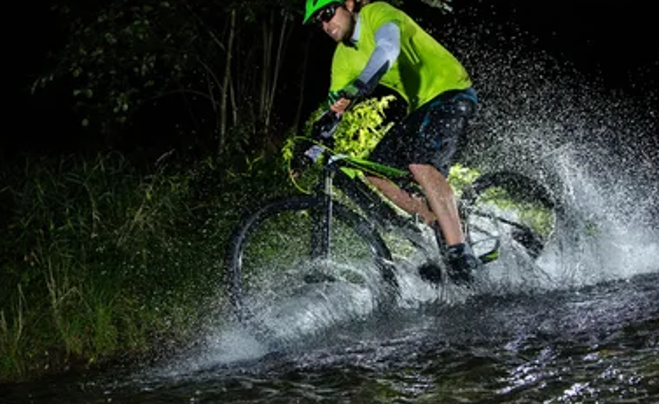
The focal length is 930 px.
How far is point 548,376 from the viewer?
385 cm

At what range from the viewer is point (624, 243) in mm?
7553

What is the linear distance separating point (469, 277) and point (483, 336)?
4.66 feet

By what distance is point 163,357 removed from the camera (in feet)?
19.8

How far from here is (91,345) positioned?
652cm

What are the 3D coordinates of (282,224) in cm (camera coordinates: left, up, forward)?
(36, -17, 715)

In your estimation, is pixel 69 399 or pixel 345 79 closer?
pixel 69 399

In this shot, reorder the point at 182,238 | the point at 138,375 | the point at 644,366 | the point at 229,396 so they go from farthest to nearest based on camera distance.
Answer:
1. the point at 182,238
2. the point at 138,375
3. the point at 229,396
4. the point at 644,366

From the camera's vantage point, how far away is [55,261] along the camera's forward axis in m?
7.12

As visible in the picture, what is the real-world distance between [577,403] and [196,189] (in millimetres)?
5885

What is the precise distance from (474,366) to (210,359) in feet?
6.28

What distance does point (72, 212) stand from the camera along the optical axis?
772cm

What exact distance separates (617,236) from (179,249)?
3557mm

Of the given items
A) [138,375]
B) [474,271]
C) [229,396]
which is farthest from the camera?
[474,271]

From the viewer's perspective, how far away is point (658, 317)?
4829 mm

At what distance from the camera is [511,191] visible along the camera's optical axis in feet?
23.2

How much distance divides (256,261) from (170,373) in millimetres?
1112

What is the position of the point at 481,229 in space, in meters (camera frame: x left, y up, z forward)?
(-1.12, -0.21, 6.88)

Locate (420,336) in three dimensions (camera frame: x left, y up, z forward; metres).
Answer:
(-0.52, -0.77, 5.36)

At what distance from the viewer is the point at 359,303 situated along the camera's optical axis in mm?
6358

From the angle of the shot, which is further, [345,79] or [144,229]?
[144,229]

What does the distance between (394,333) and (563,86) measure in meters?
23.7

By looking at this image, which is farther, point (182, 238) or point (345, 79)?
point (182, 238)
